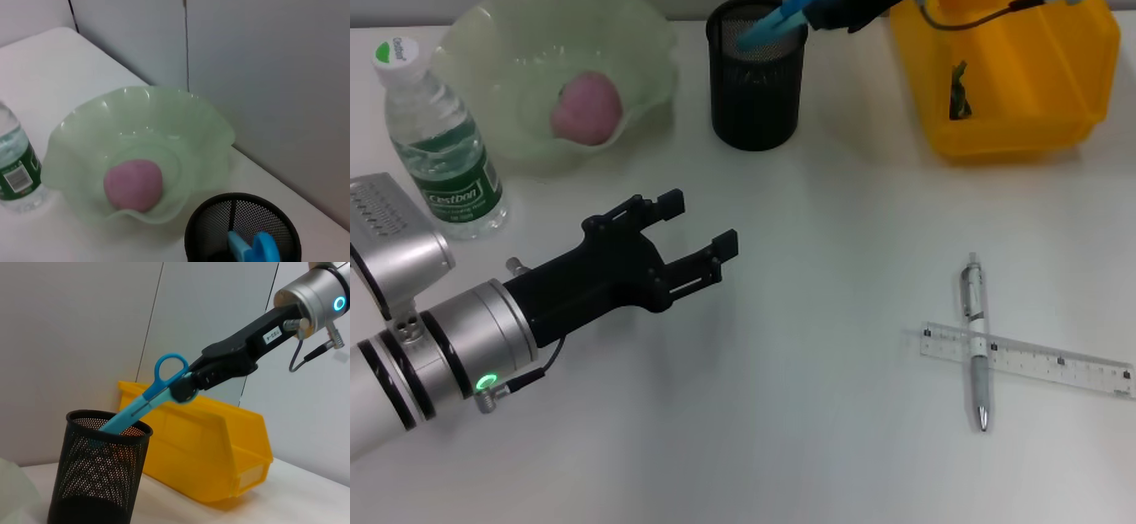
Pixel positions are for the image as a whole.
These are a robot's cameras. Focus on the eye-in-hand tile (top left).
1. Estimate how far from the lens the plate at x=208, y=131 is.
(a) 0.089 m
(b) 0.418 m
(c) 0.193 m
(d) 0.904 m
(b) 0.418 m
2. How far is the spot at x=273, y=170 from me, looking through this camera?
(a) 0.723 m
(b) 0.128 m
(c) 0.228 m
(d) 0.407 m
(d) 0.407 m
3. Depth to the spot at x=138, y=75, please.
(a) 0.339 m
(b) 0.193 m
(c) 0.592 m
(d) 0.111 m
(c) 0.592 m
4. If you stretched a string from the spot at x=279, y=149 straight to the plate at x=208, y=131, how long would it be?
(a) 0.089 m
(b) 0.043 m
(a) 0.089 m
5. What is the depth separation between the spot at x=244, y=202 and the spot at x=279, y=149, the farther of the two?
(a) 0.035 m
(b) 0.020 m
(c) 0.107 m
(d) 0.061 m
(c) 0.107 m
6. I'd like the distance from the camera to the spot at x=276, y=175.
(a) 0.407 m
(b) 3.394 m
(c) 1.674 m
(d) 0.825 m
(a) 0.407 m
